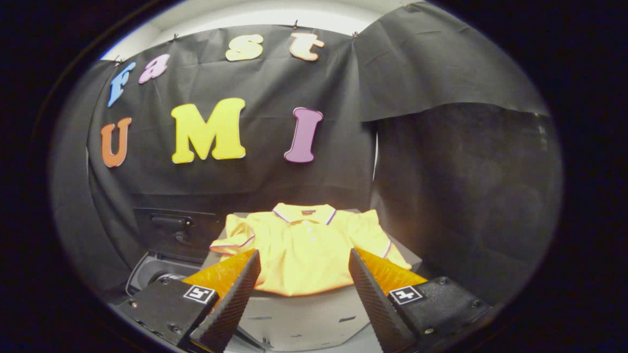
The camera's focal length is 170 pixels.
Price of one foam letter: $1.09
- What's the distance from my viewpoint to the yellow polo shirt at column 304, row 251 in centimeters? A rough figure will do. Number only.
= 26
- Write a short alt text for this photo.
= A gripper reaches toward a yellow collared shirt in front of a black curtain with colorful letters.
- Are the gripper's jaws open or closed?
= Open
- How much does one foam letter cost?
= One foam letter costs $1.09.
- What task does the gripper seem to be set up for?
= Handling or folding a shirt
